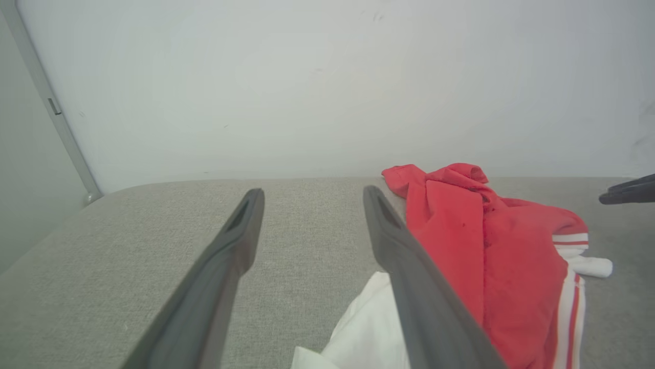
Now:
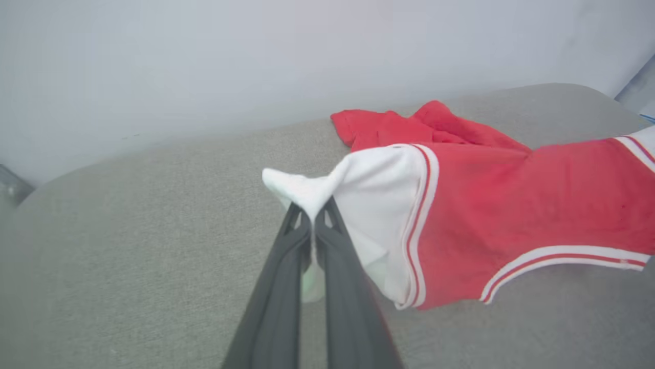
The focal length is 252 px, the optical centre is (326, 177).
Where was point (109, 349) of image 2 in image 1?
[123, 324]
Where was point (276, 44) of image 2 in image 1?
[339, 114]
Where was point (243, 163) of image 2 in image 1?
[293, 195]
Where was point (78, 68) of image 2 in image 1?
[183, 109]
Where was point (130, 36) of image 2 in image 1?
[229, 92]
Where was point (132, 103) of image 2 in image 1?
[212, 144]
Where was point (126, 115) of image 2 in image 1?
[204, 153]
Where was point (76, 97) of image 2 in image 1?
[172, 131]
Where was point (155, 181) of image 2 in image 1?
[214, 197]
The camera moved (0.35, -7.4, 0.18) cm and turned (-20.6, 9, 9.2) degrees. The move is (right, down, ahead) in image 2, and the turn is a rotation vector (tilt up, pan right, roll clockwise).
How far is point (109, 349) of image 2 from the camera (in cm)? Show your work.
Match in image 1: (123, 324)
Lens distortion: too large to triangulate
Depth by eye ≈ 20.8 cm
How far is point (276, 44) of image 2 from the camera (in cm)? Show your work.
Match in image 1: (339, 114)
Lens distortion: small
With the camera's turn undone = (339, 114) rotated by (20.6, -9, -9.2) degrees = (277, 4)
Shift in y = 4 − 44 = -40 px
Pixels from centre = 4 − 177 = -173 px
Depth = (focal length × move down − pixels from centre × move ahead) ÷ shift = (252 × (-7.4) − (-173) × 0.18) ÷ (-40) = (-1864.8 − (-31.14)) ÷ (-40) = -1833.66 ÷ (-40) = 45.8 cm
